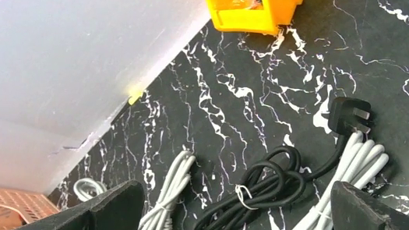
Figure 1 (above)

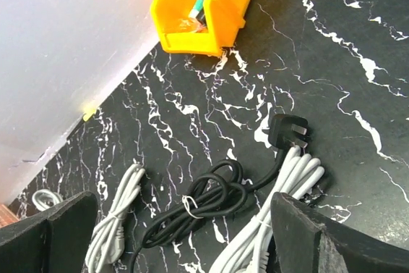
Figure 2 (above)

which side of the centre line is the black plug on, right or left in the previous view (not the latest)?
right

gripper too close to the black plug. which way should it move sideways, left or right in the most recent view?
left

